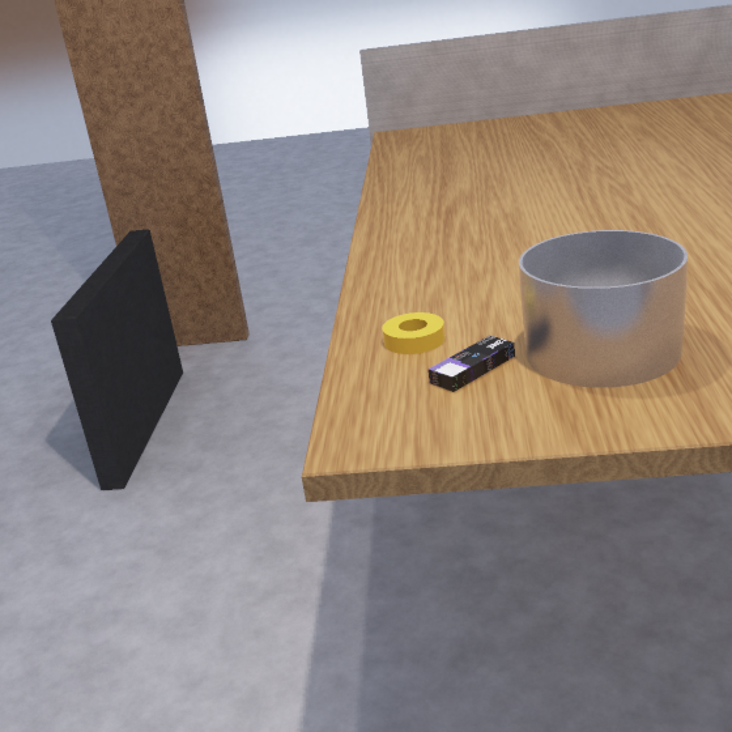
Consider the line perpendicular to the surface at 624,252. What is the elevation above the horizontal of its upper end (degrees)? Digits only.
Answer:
1
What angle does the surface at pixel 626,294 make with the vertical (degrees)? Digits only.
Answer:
0
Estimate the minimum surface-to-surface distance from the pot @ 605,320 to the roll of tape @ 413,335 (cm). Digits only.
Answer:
9
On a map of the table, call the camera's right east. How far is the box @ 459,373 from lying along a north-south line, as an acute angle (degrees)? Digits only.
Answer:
51
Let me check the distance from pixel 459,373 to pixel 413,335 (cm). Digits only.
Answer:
10
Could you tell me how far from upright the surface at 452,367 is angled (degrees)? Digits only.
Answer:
89
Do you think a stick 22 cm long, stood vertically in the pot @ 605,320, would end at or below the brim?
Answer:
Nope
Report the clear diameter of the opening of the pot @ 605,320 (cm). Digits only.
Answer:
15
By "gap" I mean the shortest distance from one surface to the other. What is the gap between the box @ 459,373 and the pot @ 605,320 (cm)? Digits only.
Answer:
1
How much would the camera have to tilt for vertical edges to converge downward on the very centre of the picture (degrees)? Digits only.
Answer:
64
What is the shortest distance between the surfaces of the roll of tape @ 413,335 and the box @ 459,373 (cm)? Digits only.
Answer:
5
